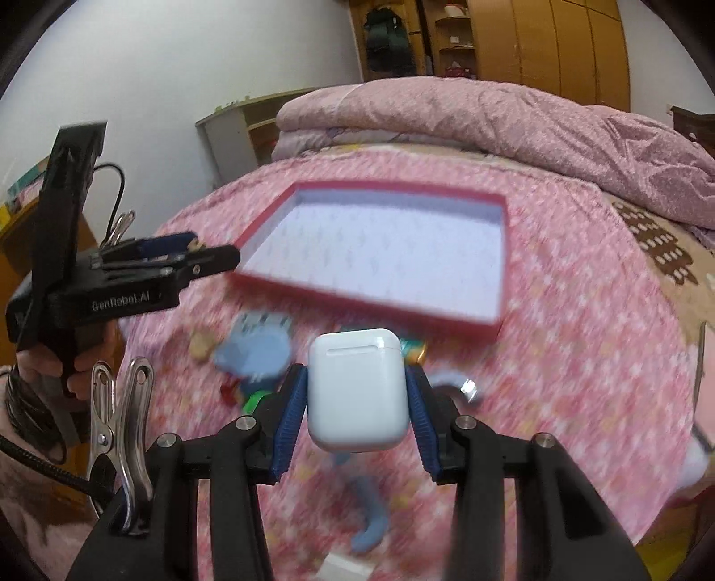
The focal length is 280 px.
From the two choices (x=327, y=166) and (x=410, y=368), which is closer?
(x=410, y=368)

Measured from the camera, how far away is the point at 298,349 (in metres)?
0.224

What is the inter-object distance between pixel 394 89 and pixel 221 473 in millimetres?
909

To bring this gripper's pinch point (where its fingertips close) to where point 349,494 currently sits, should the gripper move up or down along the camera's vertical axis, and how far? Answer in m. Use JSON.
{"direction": "down", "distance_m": 0.090}

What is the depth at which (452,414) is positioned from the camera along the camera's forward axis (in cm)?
8.2

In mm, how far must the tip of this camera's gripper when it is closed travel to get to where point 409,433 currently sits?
70

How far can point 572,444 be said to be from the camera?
12.4cm

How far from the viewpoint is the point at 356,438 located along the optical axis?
9.6 cm

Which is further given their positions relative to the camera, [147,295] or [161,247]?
[161,247]

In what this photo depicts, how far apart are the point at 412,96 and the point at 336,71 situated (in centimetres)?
243.1

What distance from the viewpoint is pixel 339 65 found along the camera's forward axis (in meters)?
2.154

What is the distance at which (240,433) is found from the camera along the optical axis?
0.071 meters

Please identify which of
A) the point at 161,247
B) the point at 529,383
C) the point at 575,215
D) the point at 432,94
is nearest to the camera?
the point at 529,383

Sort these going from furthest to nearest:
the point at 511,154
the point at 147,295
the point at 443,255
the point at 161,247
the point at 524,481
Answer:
the point at 511,154
the point at 443,255
the point at 161,247
the point at 147,295
the point at 524,481

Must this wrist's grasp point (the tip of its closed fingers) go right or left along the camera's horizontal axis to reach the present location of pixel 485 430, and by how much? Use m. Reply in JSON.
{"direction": "right", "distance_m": 0.038}

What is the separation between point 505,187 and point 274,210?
0.355 meters

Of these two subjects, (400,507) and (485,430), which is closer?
(485,430)

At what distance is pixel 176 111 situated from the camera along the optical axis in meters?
1.026

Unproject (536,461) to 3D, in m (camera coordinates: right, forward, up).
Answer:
(0.051, 0.056, -0.046)

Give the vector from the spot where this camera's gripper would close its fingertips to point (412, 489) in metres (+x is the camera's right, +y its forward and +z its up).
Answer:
(0.033, 0.013, -0.083)

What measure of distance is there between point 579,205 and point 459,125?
397mm

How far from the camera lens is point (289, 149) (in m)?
0.842

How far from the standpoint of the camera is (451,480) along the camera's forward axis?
0.209 feet

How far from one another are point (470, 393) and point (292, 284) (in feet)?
0.533

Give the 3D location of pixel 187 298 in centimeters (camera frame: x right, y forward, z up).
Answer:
(-21.5, 30.0, 0.3)

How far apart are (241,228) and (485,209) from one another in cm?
32.8

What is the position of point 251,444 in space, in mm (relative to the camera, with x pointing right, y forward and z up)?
(-32, 70, -43)
